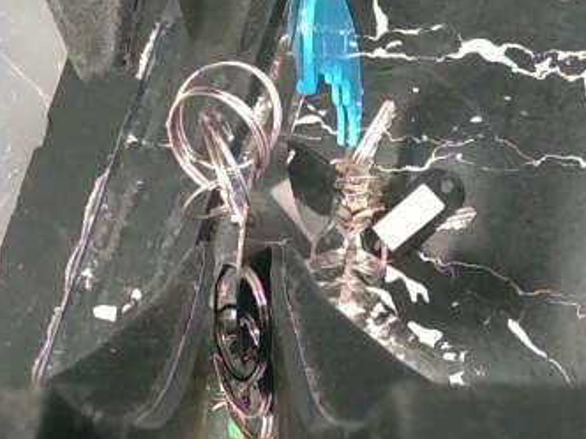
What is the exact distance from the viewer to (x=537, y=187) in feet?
0.942

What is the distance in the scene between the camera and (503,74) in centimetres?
29.7

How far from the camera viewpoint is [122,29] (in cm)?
11.2

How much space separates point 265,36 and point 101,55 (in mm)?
39

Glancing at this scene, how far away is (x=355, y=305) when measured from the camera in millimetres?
310

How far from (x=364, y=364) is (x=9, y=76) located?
14.98 inches

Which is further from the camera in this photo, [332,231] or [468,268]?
[332,231]

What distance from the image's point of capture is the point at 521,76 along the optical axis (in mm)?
294

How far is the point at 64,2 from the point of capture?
0.115 metres

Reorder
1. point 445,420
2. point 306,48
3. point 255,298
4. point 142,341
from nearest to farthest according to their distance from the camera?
point 445,420
point 142,341
point 255,298
point 306,48

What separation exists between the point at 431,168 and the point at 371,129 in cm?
3.1

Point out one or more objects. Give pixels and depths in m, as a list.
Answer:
- white label [413, 214]: 0.301 m

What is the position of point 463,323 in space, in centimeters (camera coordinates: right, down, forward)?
(7.0, 4.2, 29.2)

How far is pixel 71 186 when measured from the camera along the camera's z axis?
1.234 ft

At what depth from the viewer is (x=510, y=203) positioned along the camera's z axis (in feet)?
0.952

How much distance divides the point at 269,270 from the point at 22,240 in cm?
28.9

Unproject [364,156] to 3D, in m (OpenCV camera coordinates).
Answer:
(0.031, -0.028, 0.308)

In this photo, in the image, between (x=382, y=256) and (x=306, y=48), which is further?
(x=382, y=256)
